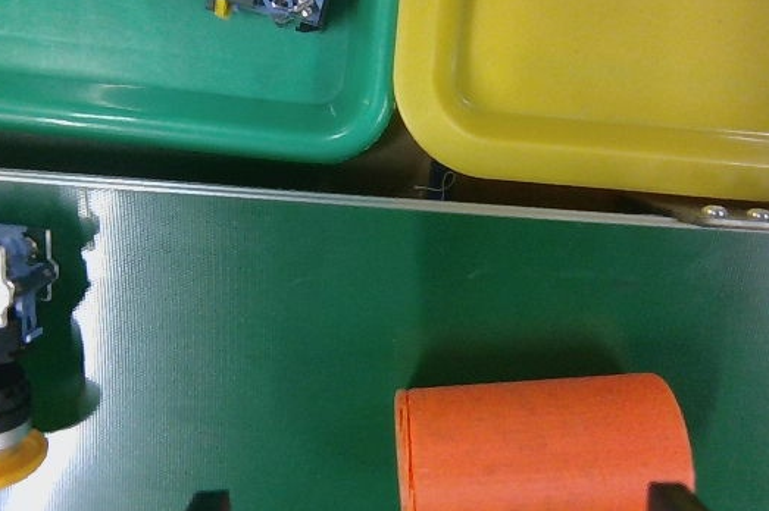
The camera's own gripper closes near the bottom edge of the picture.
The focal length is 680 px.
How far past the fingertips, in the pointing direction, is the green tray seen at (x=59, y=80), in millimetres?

117 mm

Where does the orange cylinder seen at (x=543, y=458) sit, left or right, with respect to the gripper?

right

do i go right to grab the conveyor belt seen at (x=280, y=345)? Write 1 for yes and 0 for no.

0

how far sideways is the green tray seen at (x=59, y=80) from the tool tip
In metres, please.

left by 0.138 m

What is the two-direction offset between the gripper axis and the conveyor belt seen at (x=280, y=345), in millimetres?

left by 45 mm, up by 22 mm

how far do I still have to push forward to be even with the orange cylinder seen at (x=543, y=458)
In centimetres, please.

2.9 cm

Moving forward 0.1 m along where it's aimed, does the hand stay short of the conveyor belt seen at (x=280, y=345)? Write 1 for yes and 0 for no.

0

